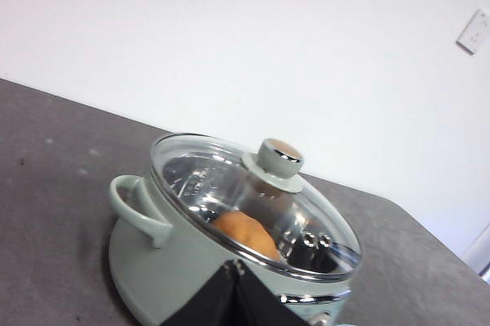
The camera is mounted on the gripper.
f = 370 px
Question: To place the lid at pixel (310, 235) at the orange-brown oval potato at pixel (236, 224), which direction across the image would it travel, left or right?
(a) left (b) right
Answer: a

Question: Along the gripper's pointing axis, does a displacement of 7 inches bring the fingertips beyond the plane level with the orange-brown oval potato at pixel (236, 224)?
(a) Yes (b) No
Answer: b

